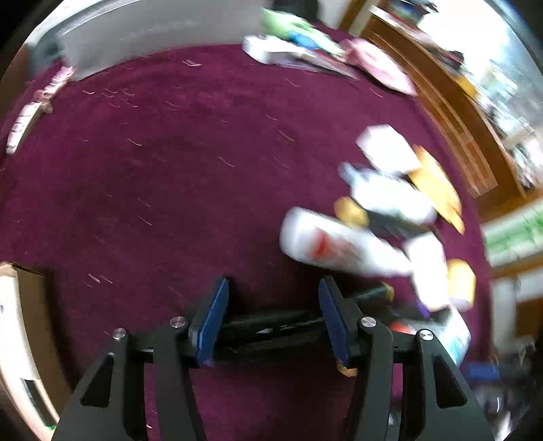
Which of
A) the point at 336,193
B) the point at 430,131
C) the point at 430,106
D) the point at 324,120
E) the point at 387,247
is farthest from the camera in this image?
the point at 430,106

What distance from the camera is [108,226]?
11.1cm

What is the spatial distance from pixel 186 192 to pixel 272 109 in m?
0.113

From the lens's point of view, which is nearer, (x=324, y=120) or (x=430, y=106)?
(x=324, y=120)

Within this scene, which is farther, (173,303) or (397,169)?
(397,169)

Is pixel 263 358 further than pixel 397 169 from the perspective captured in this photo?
No

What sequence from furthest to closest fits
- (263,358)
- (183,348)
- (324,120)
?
(324,120)
(263,358)
(183,348)

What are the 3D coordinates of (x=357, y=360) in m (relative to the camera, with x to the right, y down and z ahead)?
(0.032, 0.049, 0.061)

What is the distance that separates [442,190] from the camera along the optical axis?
0.495 ft

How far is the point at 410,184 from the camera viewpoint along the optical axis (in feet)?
0.527

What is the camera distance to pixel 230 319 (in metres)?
0.111

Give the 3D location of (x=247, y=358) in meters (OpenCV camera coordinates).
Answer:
(-0.015, 0.077, 0.105)

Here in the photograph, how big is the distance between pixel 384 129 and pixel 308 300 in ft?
0.592

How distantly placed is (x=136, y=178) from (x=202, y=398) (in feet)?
0.521

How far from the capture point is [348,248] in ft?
0.403

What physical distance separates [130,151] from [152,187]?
0.044 meters

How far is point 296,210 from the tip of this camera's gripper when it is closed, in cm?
5.3

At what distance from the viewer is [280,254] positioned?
13.5 centimetres

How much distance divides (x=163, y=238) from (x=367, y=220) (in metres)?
0.140

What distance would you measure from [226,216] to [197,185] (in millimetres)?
31

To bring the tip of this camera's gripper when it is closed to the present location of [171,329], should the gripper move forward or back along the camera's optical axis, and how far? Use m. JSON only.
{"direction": "back", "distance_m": 0.062}

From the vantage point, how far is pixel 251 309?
0.120 metres

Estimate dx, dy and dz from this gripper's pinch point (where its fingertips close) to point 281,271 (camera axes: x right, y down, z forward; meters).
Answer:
(0.006, -0.007, 0.001)

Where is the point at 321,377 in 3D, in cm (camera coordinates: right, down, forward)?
(3.5, 10.5, 11.5)

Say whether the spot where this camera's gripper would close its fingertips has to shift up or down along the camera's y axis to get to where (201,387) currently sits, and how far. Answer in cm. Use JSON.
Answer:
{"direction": "down", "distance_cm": 6.6}

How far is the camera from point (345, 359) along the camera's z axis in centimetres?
6.3

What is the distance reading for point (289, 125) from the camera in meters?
0.170
